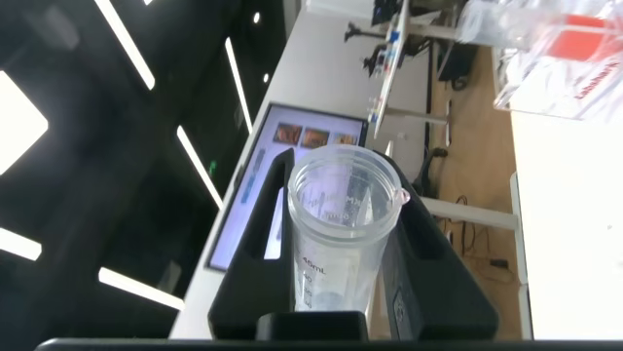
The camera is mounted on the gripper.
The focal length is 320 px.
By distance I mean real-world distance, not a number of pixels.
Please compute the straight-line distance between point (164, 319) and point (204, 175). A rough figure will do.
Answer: 237 centimetres
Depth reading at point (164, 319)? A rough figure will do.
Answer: 495 centimetres
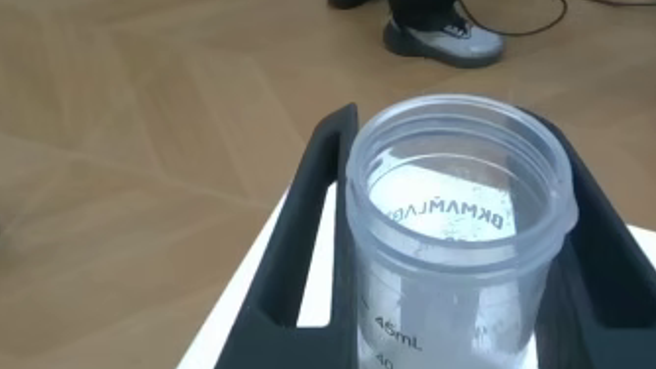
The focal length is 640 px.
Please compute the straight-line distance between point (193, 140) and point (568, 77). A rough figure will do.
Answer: 83 centimetres
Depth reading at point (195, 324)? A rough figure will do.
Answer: 104 centimetres
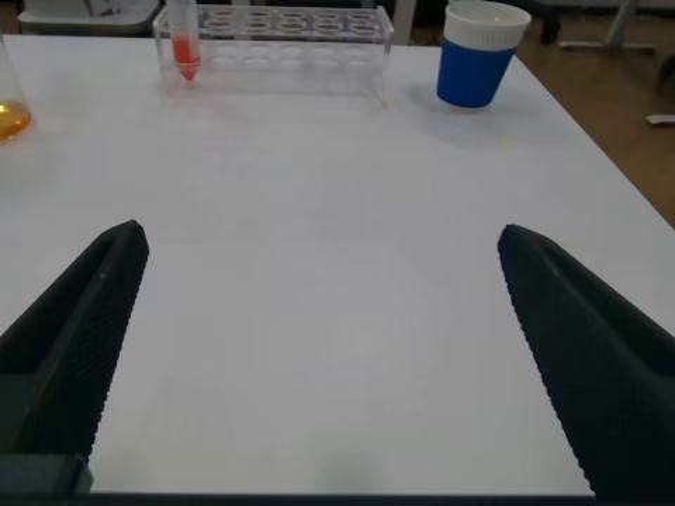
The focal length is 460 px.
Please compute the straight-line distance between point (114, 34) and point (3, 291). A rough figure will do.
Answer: 207 centimetres
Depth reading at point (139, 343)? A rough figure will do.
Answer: 26 centimetres
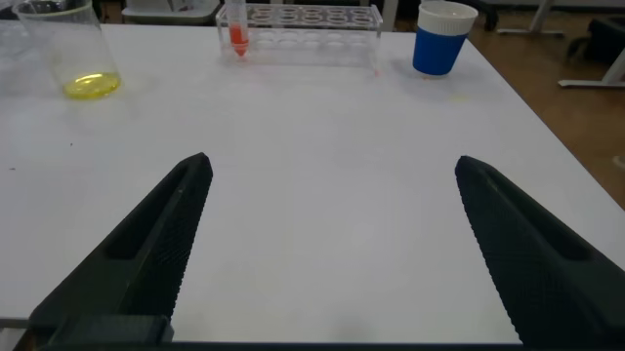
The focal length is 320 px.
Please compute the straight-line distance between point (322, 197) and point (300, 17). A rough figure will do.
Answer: 33 centimetres
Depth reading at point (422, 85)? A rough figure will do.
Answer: 47 centimetres
